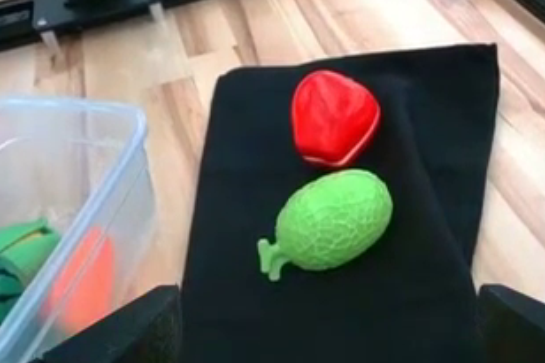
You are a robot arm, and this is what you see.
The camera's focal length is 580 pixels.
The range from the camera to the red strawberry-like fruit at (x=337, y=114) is 0.364 m.
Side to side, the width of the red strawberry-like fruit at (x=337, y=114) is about 0.055 m.
